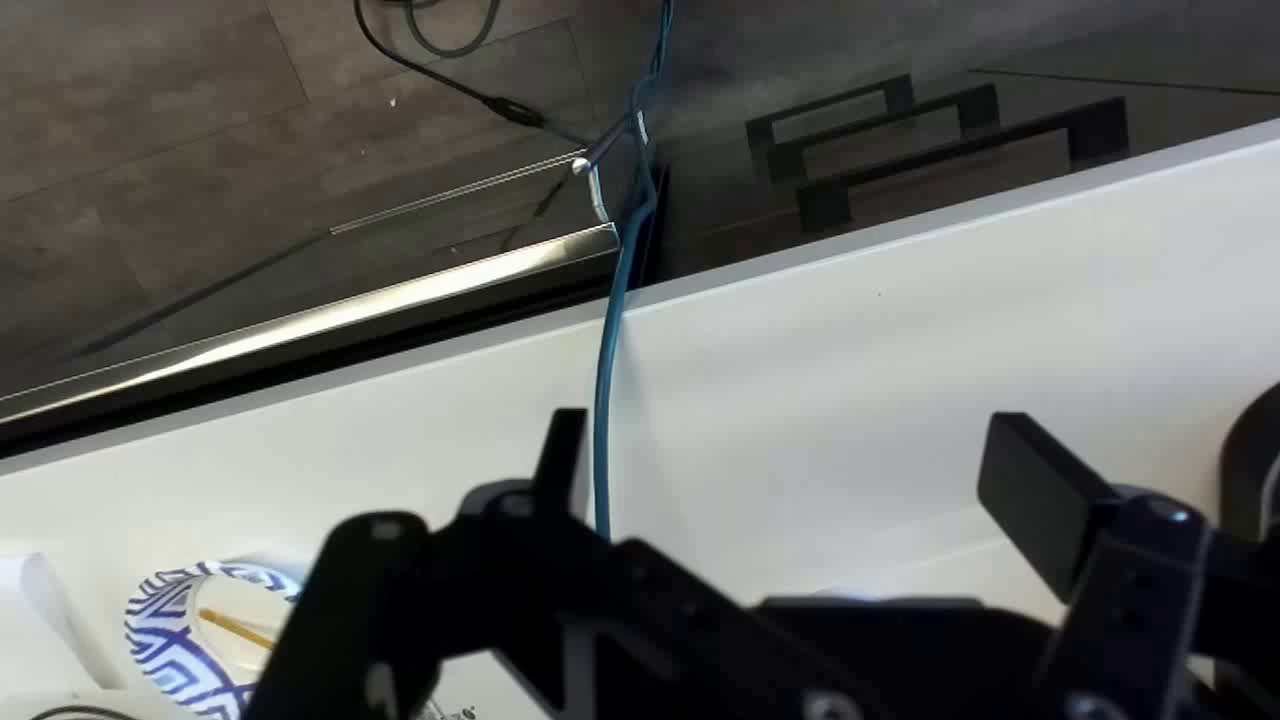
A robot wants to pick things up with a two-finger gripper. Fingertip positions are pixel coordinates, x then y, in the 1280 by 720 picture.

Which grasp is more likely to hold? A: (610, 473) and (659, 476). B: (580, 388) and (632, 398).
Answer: B

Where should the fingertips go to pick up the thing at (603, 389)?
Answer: [[588, 401], [630, 404]]

